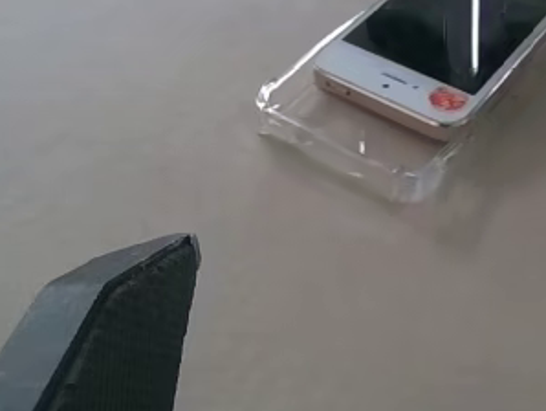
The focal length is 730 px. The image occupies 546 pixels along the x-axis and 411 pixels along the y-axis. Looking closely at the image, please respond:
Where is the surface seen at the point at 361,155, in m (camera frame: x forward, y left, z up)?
(0.216, -0.027, 0.015)

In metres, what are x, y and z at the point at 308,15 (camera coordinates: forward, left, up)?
(0.267, -0.014, 0.069)

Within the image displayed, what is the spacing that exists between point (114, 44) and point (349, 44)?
7.8cm

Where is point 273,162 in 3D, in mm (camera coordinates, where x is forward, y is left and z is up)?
(213, -1, 12)

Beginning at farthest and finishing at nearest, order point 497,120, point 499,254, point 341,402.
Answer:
point 497,120 → point 499,254 → point 341,402

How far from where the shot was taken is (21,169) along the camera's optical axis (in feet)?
0.682

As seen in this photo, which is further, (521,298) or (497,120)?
(497,120)

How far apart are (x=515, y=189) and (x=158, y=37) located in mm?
131

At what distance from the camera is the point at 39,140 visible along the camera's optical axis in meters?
0.217

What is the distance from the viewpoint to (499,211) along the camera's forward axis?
0.198 m

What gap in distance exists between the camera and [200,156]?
0.215m

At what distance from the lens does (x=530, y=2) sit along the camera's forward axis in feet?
0.837

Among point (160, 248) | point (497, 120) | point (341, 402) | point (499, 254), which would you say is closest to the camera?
point (160, 248)

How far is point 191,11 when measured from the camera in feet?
0.873

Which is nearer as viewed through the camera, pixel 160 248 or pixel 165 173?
pixel 160 248

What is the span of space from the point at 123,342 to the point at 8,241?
121 mm

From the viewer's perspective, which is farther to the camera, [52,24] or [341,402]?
[52,24]

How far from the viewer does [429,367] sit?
0.162m

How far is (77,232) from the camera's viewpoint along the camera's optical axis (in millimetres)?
193

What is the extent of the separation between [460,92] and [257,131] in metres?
0.065

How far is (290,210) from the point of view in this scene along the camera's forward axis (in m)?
0.200

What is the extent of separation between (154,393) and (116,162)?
132 mm
